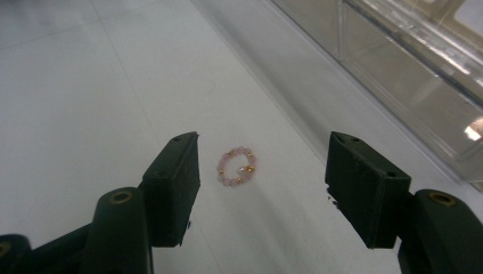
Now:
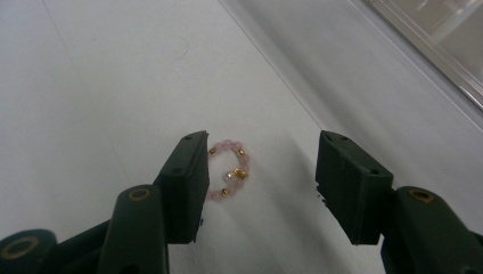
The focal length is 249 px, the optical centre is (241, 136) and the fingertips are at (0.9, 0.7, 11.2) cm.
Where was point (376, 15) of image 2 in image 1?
[344, 70]
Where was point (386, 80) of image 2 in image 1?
[352, 112]
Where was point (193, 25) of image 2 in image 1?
[218, 72]
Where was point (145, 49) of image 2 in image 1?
[184, 86]
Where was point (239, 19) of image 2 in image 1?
[250, 69]
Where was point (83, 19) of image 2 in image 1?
[143, 66]
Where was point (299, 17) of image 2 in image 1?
[291, 68]
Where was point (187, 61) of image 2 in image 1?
[214, 95]
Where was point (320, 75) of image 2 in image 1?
[306, 107]
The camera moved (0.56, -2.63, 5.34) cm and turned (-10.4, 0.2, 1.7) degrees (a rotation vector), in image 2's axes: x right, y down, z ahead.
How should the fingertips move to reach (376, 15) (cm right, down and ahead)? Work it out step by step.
Same point in image 1: (344, 70)
Lens distortion: small
Corrected for the turn = (344, 70) rotated by (10.4, -0.2, -1.7) degrees = (347, 15)
Disparity in x = 347 - 376 = -29 px
Pixels from centre = 347 - 241 = 106 px
Depth = (focal length × move right - pixels from centre × move ahead) / disparity = (249 × 0.56 - 106 × 5.34) / (-29) = (139.44 - 566.04) / (-29) = -426.6 / (-29) = 14.7 cm
Right of the camera = (x - centre x) × depth / focal length = (376 - 241) × 14.7 / 249 = 8.0 cm
Down from the camera = (y - centre y) × depth / focal length = (15 - 136) × 14.7 / 249 = -7.1 cm
Offset = (right, down, depth) - fingertips = (8.0, -7.1, 14.7) - (0.9, 0.7, 11.2) = (7.1, -7.8, 3.5) cm
If I closed now, would that point be between the fingertips? no
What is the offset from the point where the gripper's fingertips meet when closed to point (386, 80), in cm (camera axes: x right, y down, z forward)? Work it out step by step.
Same point in image 1: (352, 112)
Lens distortion: small
Corrected for the turn = (352, 112) rotated by (10.4, -0.2, -1.7) degrees = (353, 62)
Disparity in x = 353 - 386 = -33 px
Pixels from centre = 353 - 241 = 112 px
Depth = (focal length × move right - pixels from centre × move ahead) / disparity = (249 × 0.56 - 112 × 5.34) / (-33) = (139.44 - 598.08) / (-33) = -458.64 / (-33) = 13.9 cm
Right of the camera = (x - centre x) × depth / focal length = (386 - 241) × 13.9 / 249 = 8.1 cm
Down from the camera = (y - centre y) × depth / focal length = (80 - 136) × 13.9 / 249 = -3.1 cm
Offset = (right, down, depth) - fingertips = (8.1, -3.1, 13.9) - (0.9, 0.7, 11.2) = (7.2, -3.8, 2.7) cm
If I closed now, would that point be between the fingertips? no
